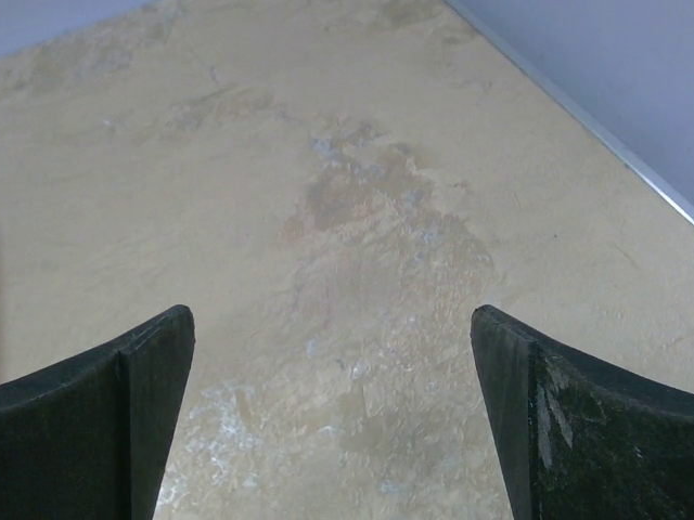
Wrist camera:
pixel <45, 150> or pixel <483, 239> farther away	pixel <45, 150>
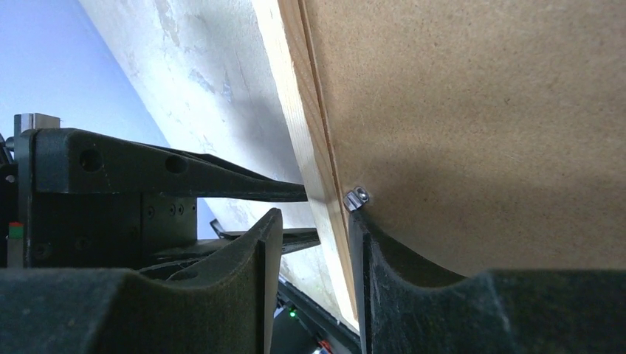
pixel <71, 43> or pixel <550, 133> farther away	pixel <71, 43>
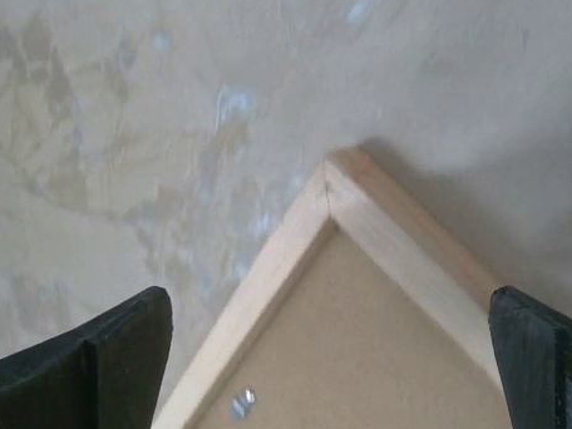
pixel <141, 25> or pixel <419, 25> farther away	pixel <141, 25>
